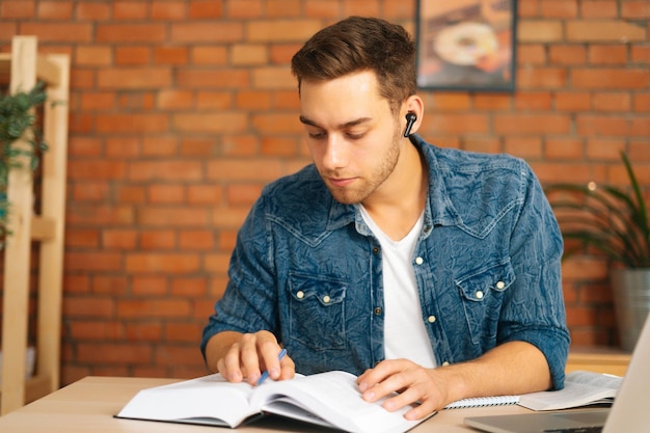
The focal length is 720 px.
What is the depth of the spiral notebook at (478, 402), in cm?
117.1
